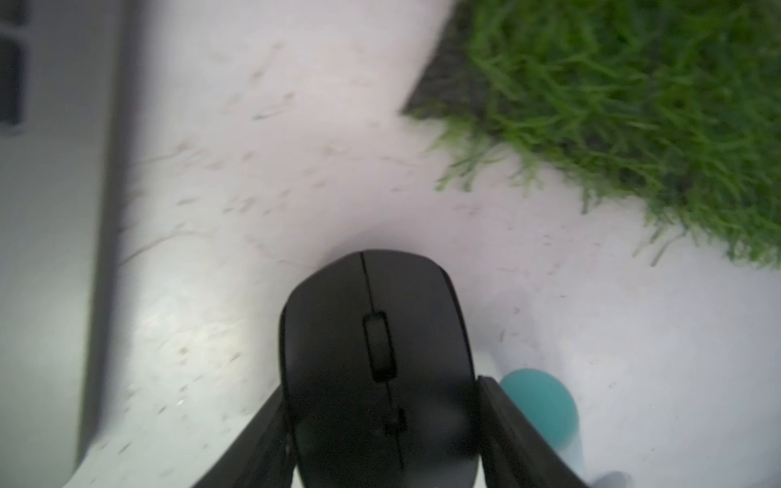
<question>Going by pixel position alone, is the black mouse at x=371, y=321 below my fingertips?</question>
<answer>no</answer>
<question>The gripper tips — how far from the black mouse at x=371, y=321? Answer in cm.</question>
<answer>4</answer>
